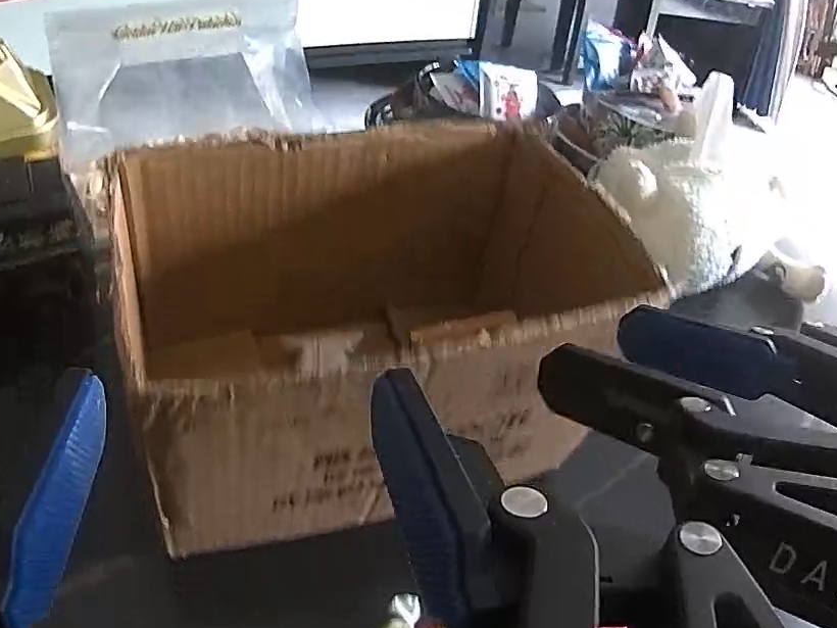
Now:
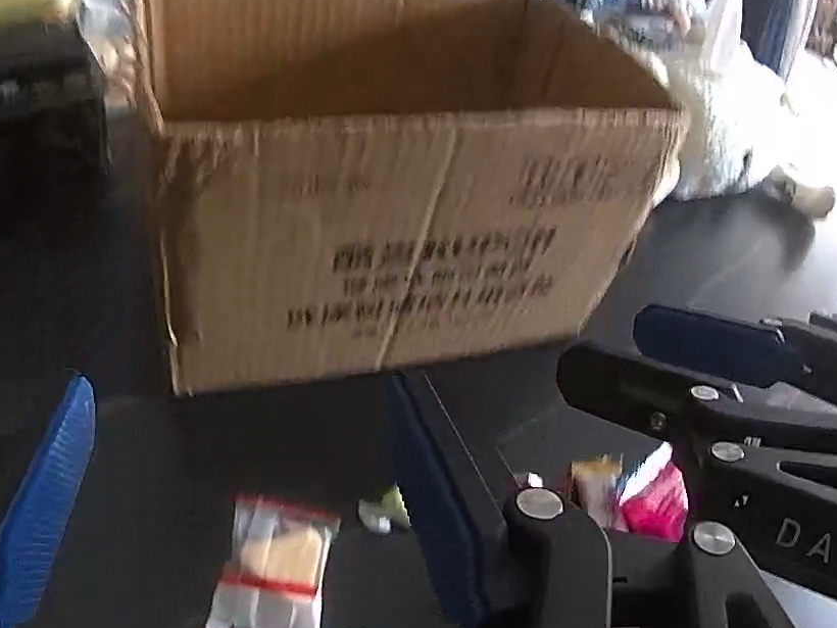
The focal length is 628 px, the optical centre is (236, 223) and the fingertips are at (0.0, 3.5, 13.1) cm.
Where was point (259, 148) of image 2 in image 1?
[236, 400]
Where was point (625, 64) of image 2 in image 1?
[606, 217]
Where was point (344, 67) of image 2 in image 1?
[328, 224]
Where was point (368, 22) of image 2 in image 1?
[351, 181]
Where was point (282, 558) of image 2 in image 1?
out of view
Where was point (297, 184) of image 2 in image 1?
[274, 419]
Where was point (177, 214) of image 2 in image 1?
[160, 447]
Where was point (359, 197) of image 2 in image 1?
[335, 419]
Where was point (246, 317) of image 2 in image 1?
[233, 508]
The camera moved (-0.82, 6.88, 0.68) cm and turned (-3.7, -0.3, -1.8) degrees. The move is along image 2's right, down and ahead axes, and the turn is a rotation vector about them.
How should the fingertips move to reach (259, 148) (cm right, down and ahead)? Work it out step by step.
In image 1: (236, 400)
Lens distortion: small
Without the rotation = (236, 400) rotated by (3.7, 0.3, 1.8) degrees = (234, 357)
Shift in y = 357 - 148 = 209 px
Pixels from centre = 357 - 223 = 134 px
Depth = (focal length × move down - pixels from centre × move ahead) / shift = (628 × 6.88 - 134 × 0.68) / 209 = (4320.64 - 91.12) / 209 = 4229.52 / 209 = 20.2 cm
Right of the camera = (x - centre x) × depth / focal length = (259 - 236) × 20.2 / 628 = 0.7 cm
Down from the camera = (y - centre y) × depth / focal length = (148 - 223) × 20.2 / 628 = -2.4 cm
From the fingertips = (right, down, depth) - fingertips = (0.7, -2.4, 20.2) - (0.0, 3.5, 13.1) = (0.7, -5.9, 7.1) cm
Would closing now pinch that exact spot? no
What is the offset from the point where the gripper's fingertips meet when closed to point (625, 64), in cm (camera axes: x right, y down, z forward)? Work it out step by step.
In image 1: (606, 217)
Lens distortion: too large to triangulate
Estimated depth ≈ 26.4 cm
Right of the camera ≈ 19.5 cm
Down from the camera ≈ -7.9 cm
From the fingertips = (right, down, depth) - fingertips = (19.5, -7.9, 26.4) - (0.0, 3.5, 13.1) = (19.5, -11.4, 13.3) cm
Would closing now pinch that exact spot? no
